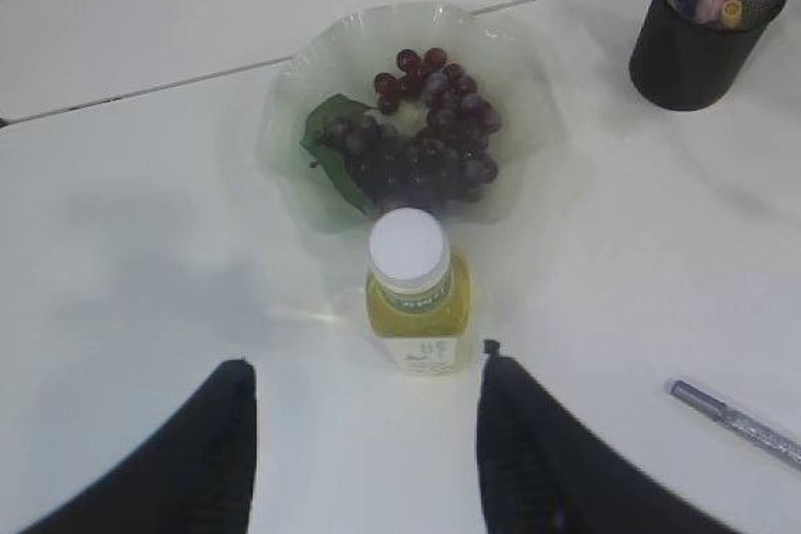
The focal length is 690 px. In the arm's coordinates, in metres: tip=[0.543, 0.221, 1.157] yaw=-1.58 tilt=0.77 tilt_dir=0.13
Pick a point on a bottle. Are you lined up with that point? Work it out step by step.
Bottle: at (418, 281)
Where the gripper would land if lowered vertically: (436, 490)
Gap right in the picture ≈ 0.001 m
Gap up in the picture ≈ 0.088 m
Picture right, in the arm's axes = (cos(yaw), sin(yaw)) = (cos(-1.58), sin(-1.58)) = (-0.009, -1.000)
Picture up, in the arm's axes = (-sin(yaw), cos(yaw)) = (1.000, -0.009)
Move = gap right × picture right + gap up × picture up = 0.001 × (-0.009, -1.000) + 0.088 × (1.000, -0.009) = (0.088, -0.002) m
Target = tip + move = (0.543, 0.221) + (0.088, -0.002) = (0.631, 0.219) m
Length of the move = √(0.088² + (-0.002)²) = 0.088 m
Lined up (within 0.02 m)? 0.088 ≥ 0.02, so no
